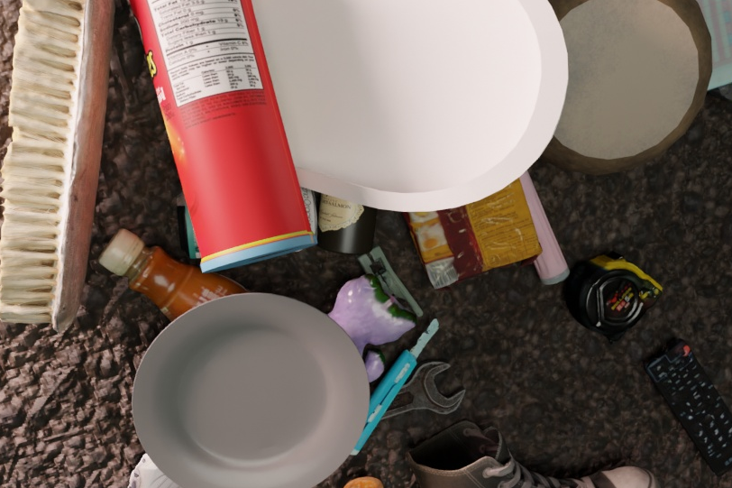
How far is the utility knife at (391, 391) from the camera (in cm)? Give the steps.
Edge pixels: (438, 322), (350, 453)
Physical size across the view ≈ 13.5 cm
Size in pixels = √((438 - 350)² + (453 - 322)²) = 158 px
Focal length ≈ 830 px
Depth = focal length × physical size / size in pixels = 830 × 13.5 / 158 = 70.9 cm
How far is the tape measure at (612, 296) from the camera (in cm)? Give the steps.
Edge pixels: (573, 266), (641, 319)
Physical size across the view ≈ 7.5 cm
Size in pixels = √((641 - 573)² + (319 - 266)²) = 86 px
Depth = focal length × physical size / size in pixels = 830 × 7.5 / 86 = 72.4 cm
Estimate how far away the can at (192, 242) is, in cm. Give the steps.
Edge pixels: (179, 227), (317, 221)
Physical size across the view ≈ 10.6 cm
Size in pixels = √((317 - 179)² + (227 - 221)²) = 138 px
Depth = focal length × physical size / size in pixels = 830 × 10.6 / 138 = 63.8 cm
